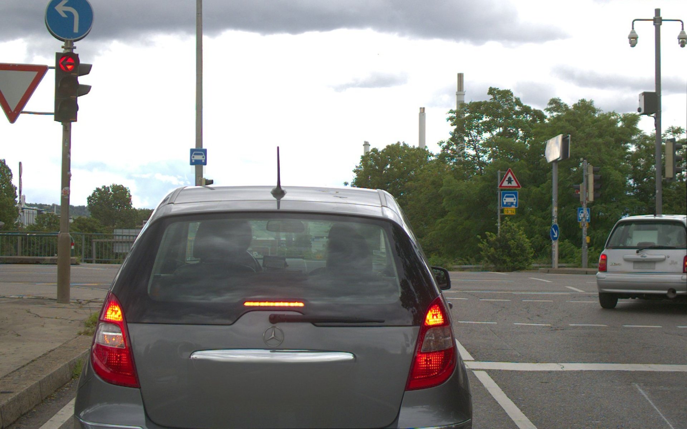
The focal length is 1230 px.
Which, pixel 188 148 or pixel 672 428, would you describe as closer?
pixel 672 428

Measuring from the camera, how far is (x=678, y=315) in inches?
697

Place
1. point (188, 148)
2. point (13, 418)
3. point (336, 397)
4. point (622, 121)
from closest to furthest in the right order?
point (336, 397) < point (13, 418) < point (188, 148) < point (622, 121)

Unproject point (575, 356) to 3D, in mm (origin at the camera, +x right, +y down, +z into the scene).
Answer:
(2359, 1464, 12365)

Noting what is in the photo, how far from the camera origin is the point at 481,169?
241 feet

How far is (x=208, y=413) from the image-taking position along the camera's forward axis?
5.03 meters

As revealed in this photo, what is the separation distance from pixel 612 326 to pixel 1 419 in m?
9.90

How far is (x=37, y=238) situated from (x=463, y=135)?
125ft

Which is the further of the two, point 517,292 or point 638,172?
point 638,172

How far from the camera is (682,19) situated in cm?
2942

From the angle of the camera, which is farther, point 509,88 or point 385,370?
point 509,88

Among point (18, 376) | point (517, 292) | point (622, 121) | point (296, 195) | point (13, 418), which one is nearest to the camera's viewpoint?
point (296, 195)

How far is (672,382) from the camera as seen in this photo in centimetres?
1056

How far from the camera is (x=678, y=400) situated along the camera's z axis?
381 inches

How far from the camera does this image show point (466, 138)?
247 ft

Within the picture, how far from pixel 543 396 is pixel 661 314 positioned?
28.2 ft

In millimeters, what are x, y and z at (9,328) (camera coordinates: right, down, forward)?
(-3382, 1195, 12510)

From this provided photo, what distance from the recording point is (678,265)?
17.2 m

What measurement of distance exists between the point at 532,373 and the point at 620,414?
227 centimetres

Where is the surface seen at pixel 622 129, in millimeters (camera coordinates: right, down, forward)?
(12960, -3714, 56574)

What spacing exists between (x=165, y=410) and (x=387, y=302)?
1.02 metres

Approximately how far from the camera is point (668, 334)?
14928 mm

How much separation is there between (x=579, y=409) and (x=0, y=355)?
4.73 metres
